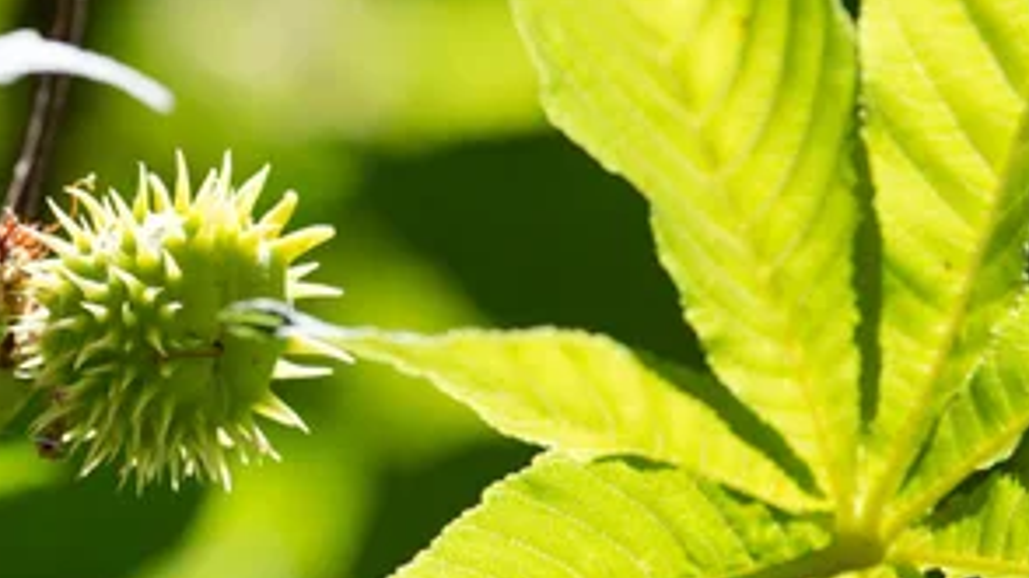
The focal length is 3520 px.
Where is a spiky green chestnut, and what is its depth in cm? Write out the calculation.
Position in the image: (166, 327)
Opposite edges: (92, 471), (232, 166)
Span in the image = sqrt((232 - 92)^2 + (471 - 166)^2) = 336 px
Physical span: about 5.2 cm
Distance from the camera = focal length * physical span / span in the image = 3520 * 5.2 / 336 = 54.5 cm
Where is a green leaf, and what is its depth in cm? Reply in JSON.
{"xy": [694, 82], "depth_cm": 46.6}
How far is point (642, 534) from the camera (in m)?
0.493
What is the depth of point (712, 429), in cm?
48.8
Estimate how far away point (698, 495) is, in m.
0.492
